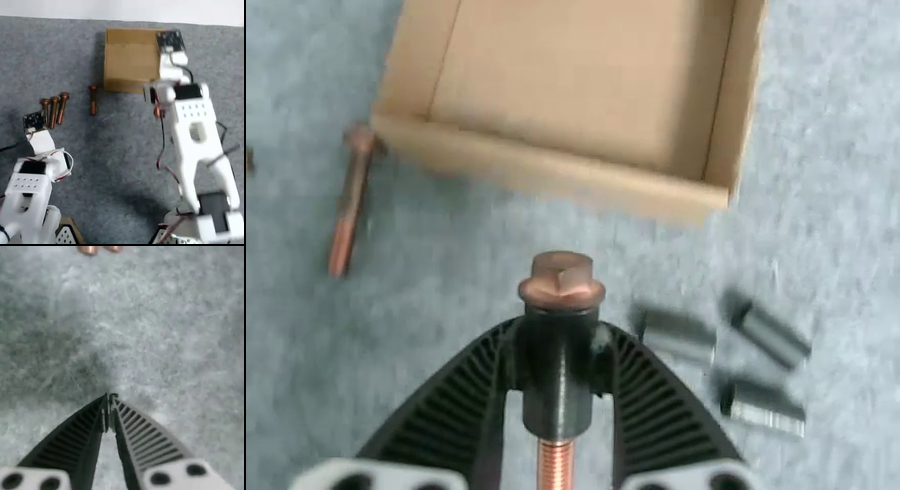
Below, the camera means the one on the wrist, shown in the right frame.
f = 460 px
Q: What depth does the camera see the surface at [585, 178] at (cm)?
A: 19.6 cm
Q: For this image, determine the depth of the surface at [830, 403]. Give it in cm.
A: 22.5 cm
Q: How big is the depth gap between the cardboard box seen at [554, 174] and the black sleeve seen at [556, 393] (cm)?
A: 8.7 cm
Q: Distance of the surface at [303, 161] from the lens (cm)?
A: 24.7 cm
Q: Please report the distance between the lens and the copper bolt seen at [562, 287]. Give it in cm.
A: 10.8 cm
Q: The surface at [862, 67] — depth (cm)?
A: 25.7 cm
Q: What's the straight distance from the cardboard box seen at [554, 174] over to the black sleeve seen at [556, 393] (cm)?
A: 10.9 cm
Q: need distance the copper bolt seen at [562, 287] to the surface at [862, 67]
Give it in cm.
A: 24.4 cm
